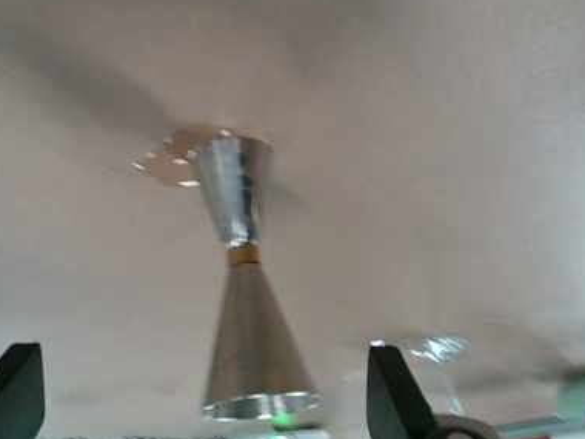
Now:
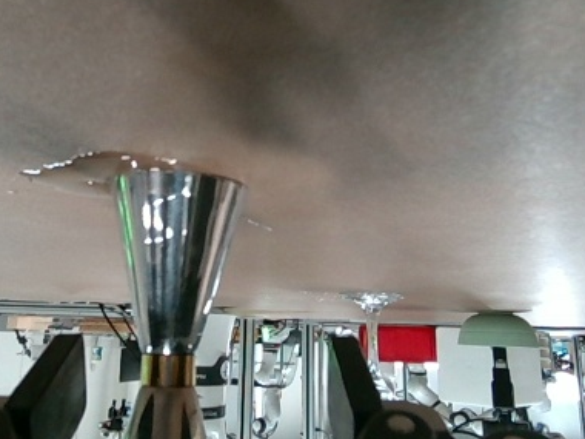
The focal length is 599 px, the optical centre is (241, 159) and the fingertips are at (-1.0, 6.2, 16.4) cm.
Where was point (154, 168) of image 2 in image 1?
[214, 140]
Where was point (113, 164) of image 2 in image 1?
[186, 142]
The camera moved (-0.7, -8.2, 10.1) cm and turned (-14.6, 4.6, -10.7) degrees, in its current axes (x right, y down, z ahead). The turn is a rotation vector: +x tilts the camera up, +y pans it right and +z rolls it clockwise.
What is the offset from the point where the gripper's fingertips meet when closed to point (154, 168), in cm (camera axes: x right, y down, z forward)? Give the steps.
In image 1: (214, 140)
Lens distortion: small
Without the rotation = (214, 140) rotated by (14.6, -4.6, 10.7) degrees = (182, -27)
Disparity in y = -27 - 168 = -195 px
Pixels from centre = -27 - 159 = -186 px
Depth = (focal length * move down - pixels from centre * move ahead) / disparity = (599 * (-8.2) - (-186) * 10.1) / (-195) = (-4911.8 - (-1878.6)) / (-195) = -3033.2 / (-195) = 15.6 cm
Right of the camera = (x - centre x) * depth / focal length = (154 - 241) * 15.6 / 599 = -2.3 cm
Down from the camera = (y - centre y) * depth / focal length = (168 - 159) * 15.6 / 599 = 0.2 cm
From the fingertips = (right, down, depth) - fingertips = (-2.3, 0.2, 15.6) - (-1.0, 6.2, 16.4) = (-1.3, -6.0, -0.8) cm
Would the fingertips close on that exact spot? no
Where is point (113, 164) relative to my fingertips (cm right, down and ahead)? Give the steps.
In image 1: (186, 142)
Lens distortion: small
Without the rotation = (186, 142) rotated by (14.6, -4.6, 10.7) degrees = (153, -31)
Disparity in y = -31 - 164 = -195 px
Pixels from centre = -31 - 159 = -190 px
Depth = (focal length * move down - pixels from centre * move ahead) / disparity = (599 * (-8.2) - (-190) * 10.1) / (-195) = (-4911.8 - (-1919)) / (-195) = -2992.8 / (-195) = 15.3 cm
Right of the camera = (x - centre x) * depth / focal length = (113 - 241) * 15.3 / 599 = -3.3 cm
Down from the camera = (y - centre y) * depth / focal length = (164 - 159) * 15.3 / 599 = 0.1 cm
From the fingertips = (right, down, depth) - fingertips = (-3.3, 0.1, 15.3) - (-1.0, 6.2, 16.4) = (-2.3, -6.1, -1.1) cm
Would the fingertips close on that exact spot? no
